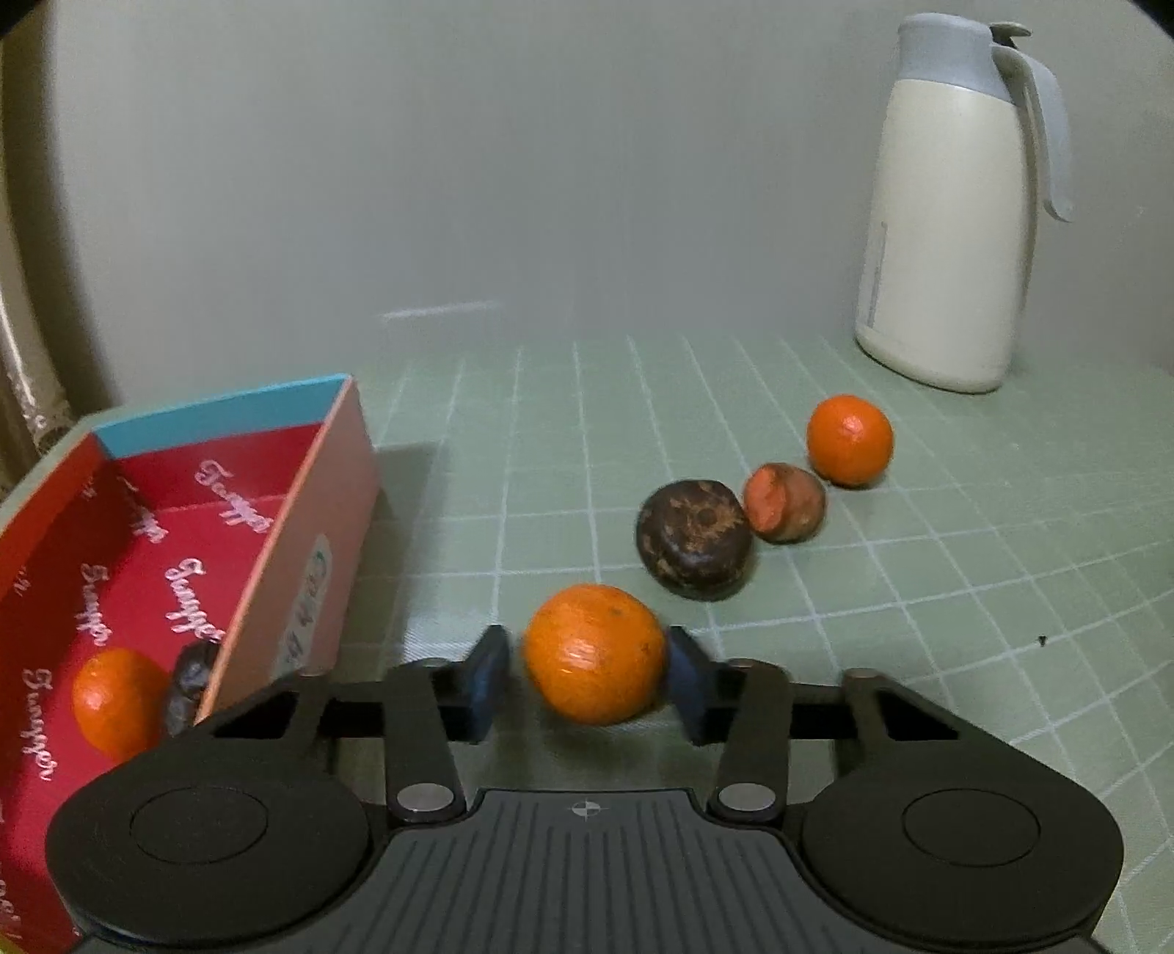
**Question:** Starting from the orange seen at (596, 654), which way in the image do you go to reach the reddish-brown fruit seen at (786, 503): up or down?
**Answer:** Up

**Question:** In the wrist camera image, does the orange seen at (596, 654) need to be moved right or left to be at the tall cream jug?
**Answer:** Right

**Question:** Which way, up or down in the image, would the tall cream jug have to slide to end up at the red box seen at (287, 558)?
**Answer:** Down

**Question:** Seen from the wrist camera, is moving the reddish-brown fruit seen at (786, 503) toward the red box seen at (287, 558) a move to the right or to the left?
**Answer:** Left

